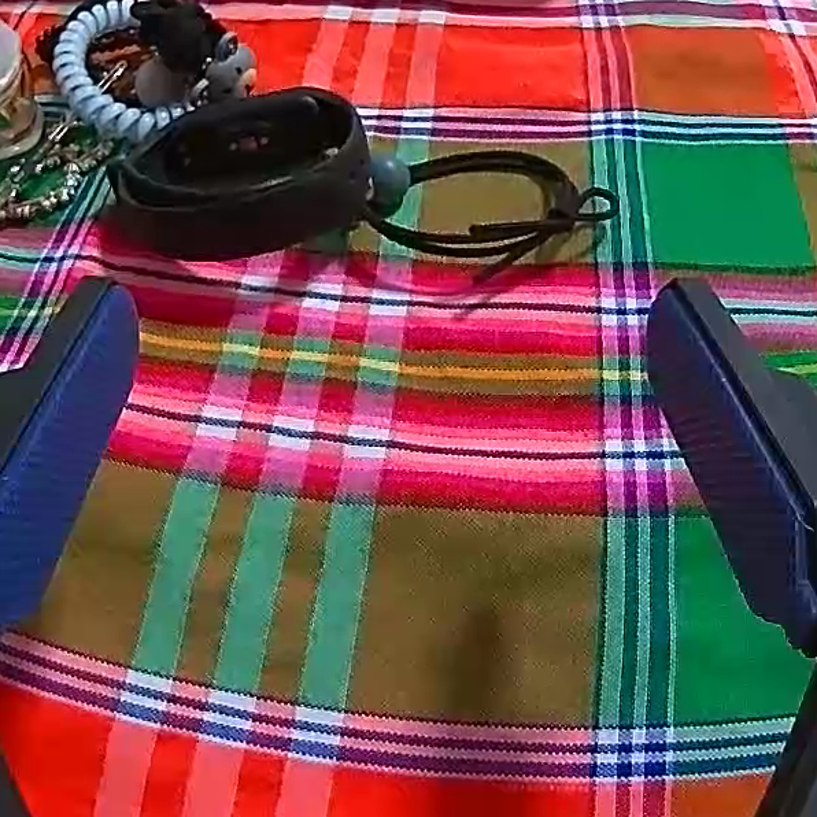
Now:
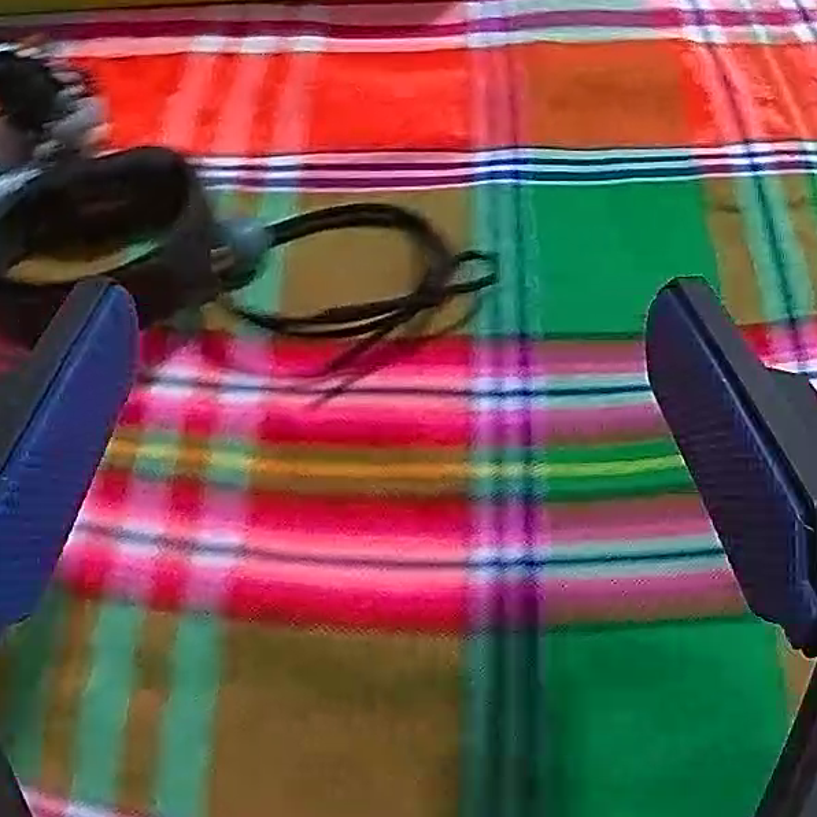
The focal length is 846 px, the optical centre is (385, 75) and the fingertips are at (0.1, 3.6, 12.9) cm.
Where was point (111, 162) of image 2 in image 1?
[263, 101]
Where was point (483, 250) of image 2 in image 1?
[604, 189]
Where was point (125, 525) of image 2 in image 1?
[277, 422]
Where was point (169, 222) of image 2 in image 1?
[318, 157]
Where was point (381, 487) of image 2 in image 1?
[520, 389]
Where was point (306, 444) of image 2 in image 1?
[448, 352]
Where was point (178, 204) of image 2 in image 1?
[335, 139]
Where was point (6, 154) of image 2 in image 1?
[155, 93]
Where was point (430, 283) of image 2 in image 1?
[559, 211]
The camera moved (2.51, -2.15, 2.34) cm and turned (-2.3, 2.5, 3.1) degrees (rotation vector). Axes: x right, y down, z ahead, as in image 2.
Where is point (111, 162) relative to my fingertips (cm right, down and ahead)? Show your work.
Match in image 1: (263, 101)
Lens distortion: too large to triangulate
Depth by eye ≈ 19.7 cm
Right of the camera ≈ -6.6 cm
Down from the camera ≈ 2.1 cm
From the fingertips = (right, down, depth) − fingertips = (-6.6, 2.1, 19.7) − (0.1, 3.6, 12.9) = (-6.7, -1.5, 6.8) cm
Between the fingers? no
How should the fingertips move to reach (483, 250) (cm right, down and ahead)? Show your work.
Match in image 1: (604, 189)
Lens distortion: small
Without the rotation = (604, 189) rotated by (2.3, -2.5, -3.1) degrees = (569, 143)
Shift in y = 143 − 250 = -107 px
Pixels from centre = 143 − 75 = 68 px
Depth = (focal length × move down − pixels from centre × move ahead) / shift = (846 × (-2.15) − 68 × 2.34) / (-107) = (-1818.9 − 159.12) / (-107) = -1978.02 / (-107) = 18.5 cm
Right of the camera = (x − centre x) × depth / focal length = (483 − 385) × 18.5 / 846 = 2.1 cm
Down from the camera = (y − centre y) × depth / focal length = (250 − 75) × 18.5 / 846 = 3.8 cm
From the fingertips = (right, down, depth) − fingertips = (2.1, 3.8, 18.5) − (0.1, 3.6, 12.9) = (2.0, 0.2, 5.6) cm
Between the fingers? no
